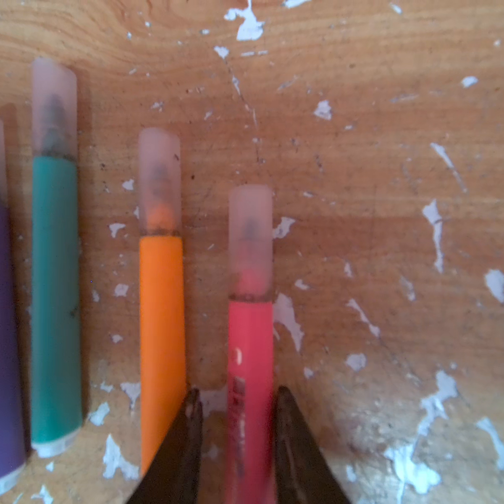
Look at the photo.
**Would a block dropped immediately to the image-left of the orange pen at x=161, y=307 crowd the space between the orange pen at x=161, y=307 and the pink pen at x=248, y=484?**
no

**Keeping the orange pen at x=161, y=307 visible while masking the pink pen at x=248, y=484, from which side of the image should a card slide in: left or right?**
right

**If a perception system reported the teal-green pen at x=55, y=211's side relative to the gripper in the camera view with left and right swapped by a bug, which side would it report, right or left?**
right

**Rejecting the object shown lower in the frame, which of the orange pen at x=161, y=307 or the teal-green pen at x=55, y=211 would be chosen?**
the teal-green pen

**With the camera's leftward direction counted as positive, is the sideways correction the gripper needs to line up with the teal-green pen at x=55, y=211 positive or negative?**
positive

